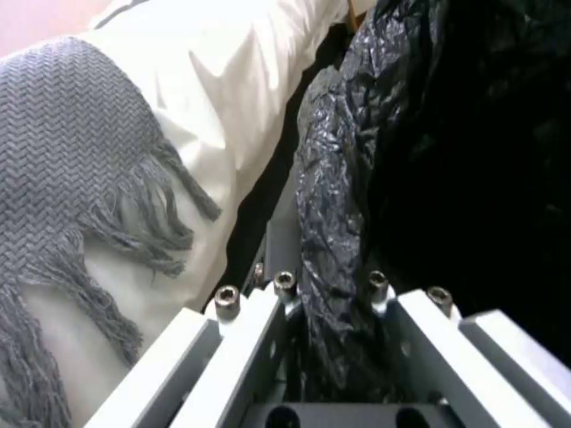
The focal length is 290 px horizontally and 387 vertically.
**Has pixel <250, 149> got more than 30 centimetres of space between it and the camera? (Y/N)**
Y

